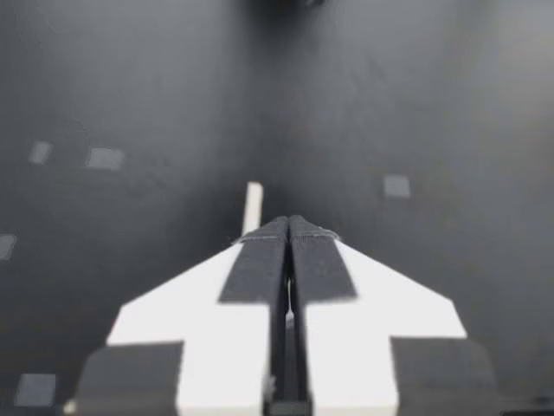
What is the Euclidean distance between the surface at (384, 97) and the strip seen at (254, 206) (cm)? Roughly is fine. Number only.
16

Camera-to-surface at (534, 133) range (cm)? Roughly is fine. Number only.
46

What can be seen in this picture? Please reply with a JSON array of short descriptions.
["black and white gripper fingers", "thin pale stick-like object", "small grey squarish patches", "dark surface"]

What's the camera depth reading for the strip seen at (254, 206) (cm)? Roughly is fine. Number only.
39

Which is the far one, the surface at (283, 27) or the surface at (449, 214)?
surface at (283, 27)

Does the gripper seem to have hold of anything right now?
Its fingertips look closed together with nothing clearly held between them, though a thin pale object lies right by the tips and may be touching them.

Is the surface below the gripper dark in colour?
Yes, it's dark.

